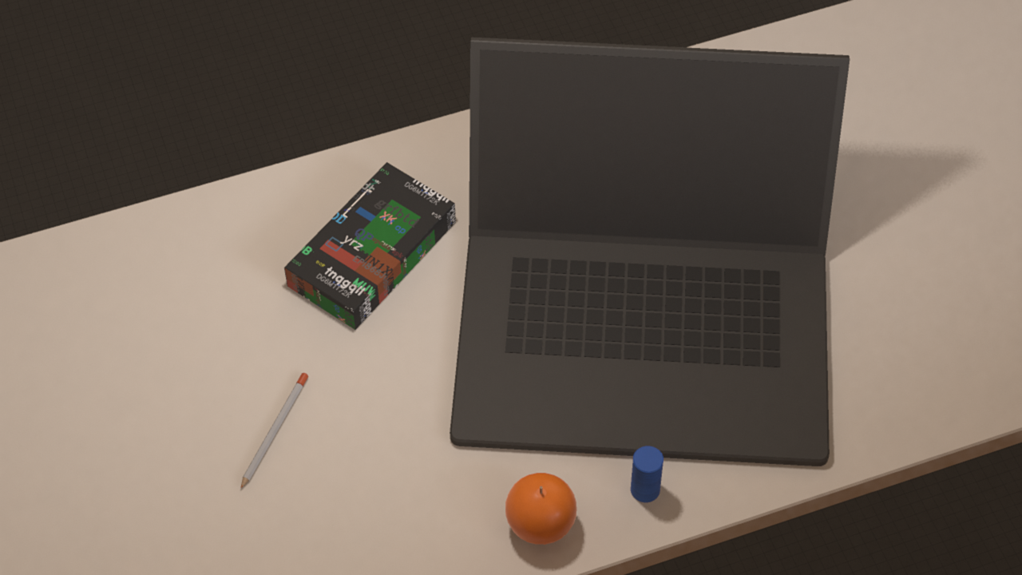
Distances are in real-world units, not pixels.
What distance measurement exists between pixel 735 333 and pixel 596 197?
0.191 metres

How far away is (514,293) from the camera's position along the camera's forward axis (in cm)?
201.3

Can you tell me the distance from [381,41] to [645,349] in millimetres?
1276

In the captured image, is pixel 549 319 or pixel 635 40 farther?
pixel 635 40

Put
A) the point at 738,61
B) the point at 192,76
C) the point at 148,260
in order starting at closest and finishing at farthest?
the point at 738,61
the point at 148,260
the point at 192,76

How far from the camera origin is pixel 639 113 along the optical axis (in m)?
1.962

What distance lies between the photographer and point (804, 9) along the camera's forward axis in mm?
3161

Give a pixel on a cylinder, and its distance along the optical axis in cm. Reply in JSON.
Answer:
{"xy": [647, 473], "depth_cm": 185.1}

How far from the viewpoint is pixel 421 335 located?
78.82 inches

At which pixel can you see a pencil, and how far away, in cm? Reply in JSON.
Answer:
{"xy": [274, 429], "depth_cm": 193.6}

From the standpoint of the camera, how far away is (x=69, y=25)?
315.3cm

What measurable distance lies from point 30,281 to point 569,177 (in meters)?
0.544

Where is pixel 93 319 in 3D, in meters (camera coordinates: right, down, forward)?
(-0.410, 0.031, 2.015)

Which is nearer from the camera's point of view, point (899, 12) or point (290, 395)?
point (290, 395)

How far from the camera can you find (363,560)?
1.867m

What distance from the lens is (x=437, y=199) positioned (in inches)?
80.73

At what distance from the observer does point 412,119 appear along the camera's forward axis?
9.992 feet

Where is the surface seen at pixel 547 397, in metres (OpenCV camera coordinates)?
(0.034, 0.104, 1.948)

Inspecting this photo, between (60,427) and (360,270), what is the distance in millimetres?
322
